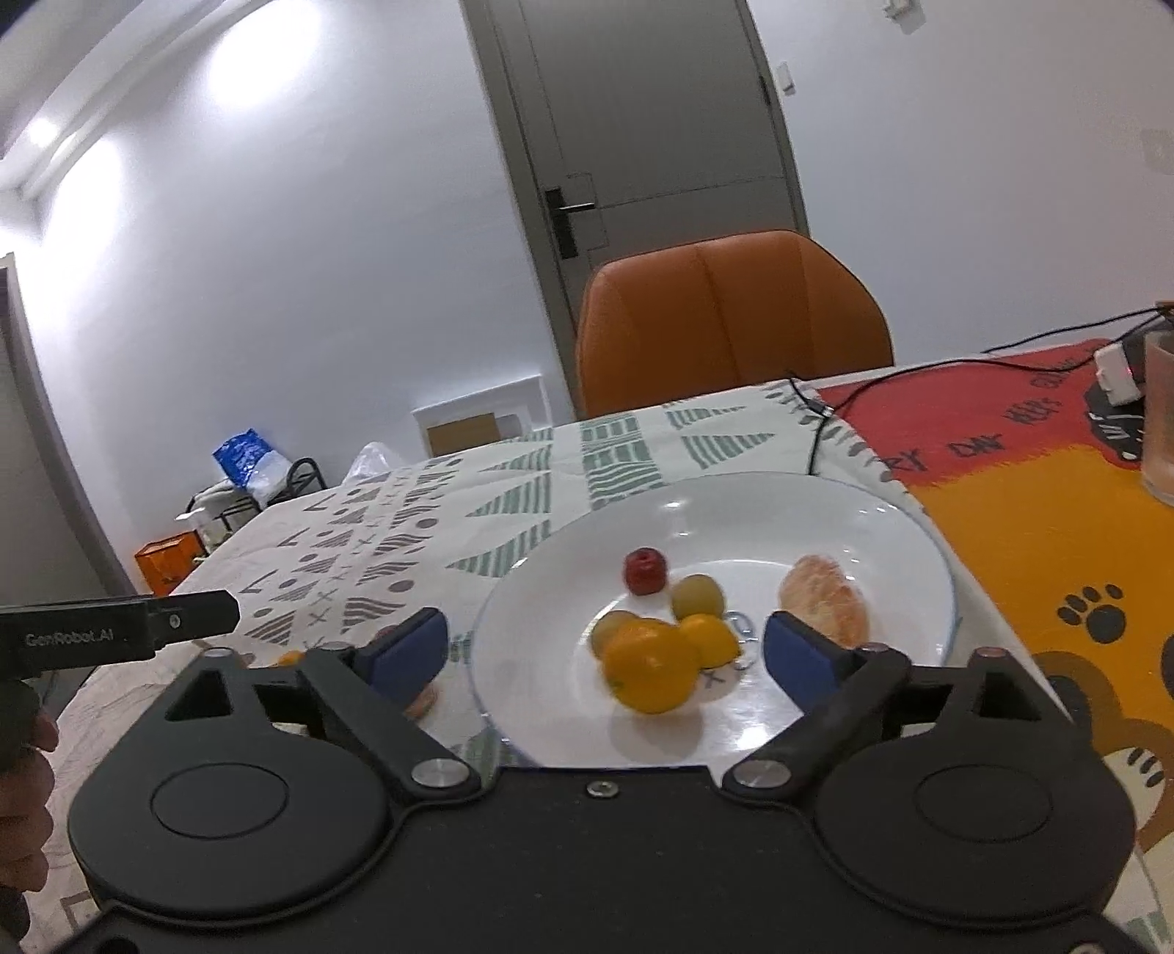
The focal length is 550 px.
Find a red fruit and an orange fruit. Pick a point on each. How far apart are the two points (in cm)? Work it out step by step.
Red fruit: pixel (646, 568), depth ≈ 27.4 cm
Orange fruit: pixel (650, 664), depth ≈ 19.5 cm
Offset in the image plane ≈ 2.5 cm
Depth offset = 27.4 - 19.5 = 7.9 cm
Total distance = √(offset in the image plane² + depth offset²) = √(2.5² + 7.9²) = 8.3 cm
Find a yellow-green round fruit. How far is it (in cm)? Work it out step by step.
Position in the image: (695, 594)
Edges: (670, 599), (723, 594)
Size in the image = √((723 - 670)² + (599 - 594)²) = 53 px
Physical size ≈ 2.4 cm
Distance from the camera = focal length × physical size / size in the image = 550 × 2.4 / 53 = 24.9 cm
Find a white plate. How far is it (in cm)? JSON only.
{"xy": [735, 528], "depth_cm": 28.9}
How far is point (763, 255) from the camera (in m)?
0.770
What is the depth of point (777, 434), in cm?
42.6
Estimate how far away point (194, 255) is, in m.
1.515
